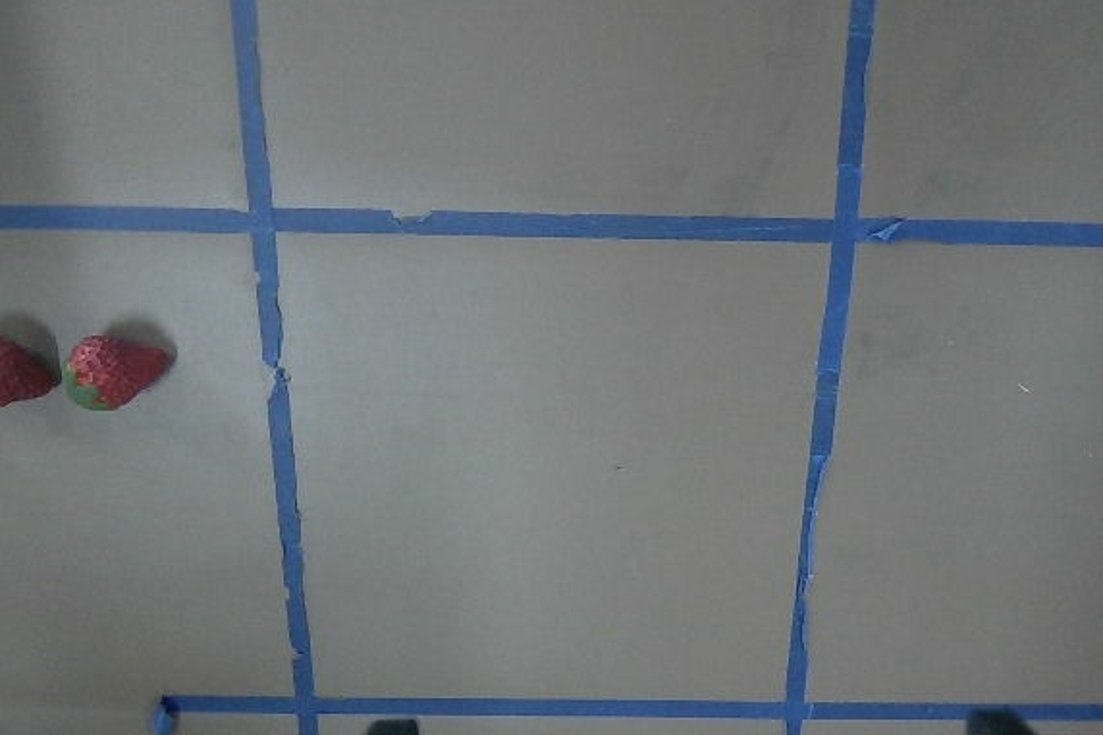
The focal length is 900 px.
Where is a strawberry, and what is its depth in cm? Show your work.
Location: (108, 371)
Edge pixels: (107, 409), (124, 339)
Span in the image = √((124 − 107)² + (409 − 339)²) = 72 px
Actual span ≈ 3.0 cm
Depth = focal length × actual span / span in the image = 900 × 3.0 / 72 = 37.5 cm
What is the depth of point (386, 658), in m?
0.437
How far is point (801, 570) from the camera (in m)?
0.426
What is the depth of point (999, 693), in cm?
44.9
